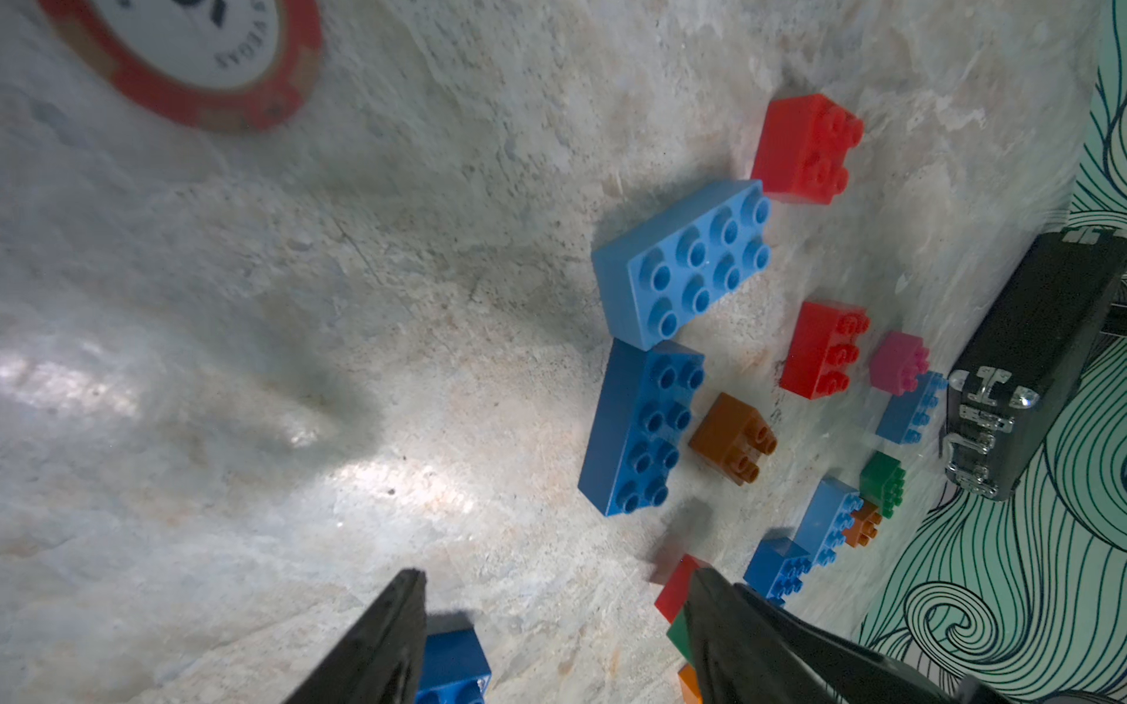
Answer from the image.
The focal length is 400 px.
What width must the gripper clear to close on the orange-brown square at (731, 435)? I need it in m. 0.035 m
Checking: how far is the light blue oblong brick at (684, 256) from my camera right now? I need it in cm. 12.6 cm
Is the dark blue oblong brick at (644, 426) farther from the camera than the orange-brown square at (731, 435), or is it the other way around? The orange-brown square
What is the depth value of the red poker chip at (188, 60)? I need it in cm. 7.1 cm
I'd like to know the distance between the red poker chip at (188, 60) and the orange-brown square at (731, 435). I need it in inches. 8.3 in
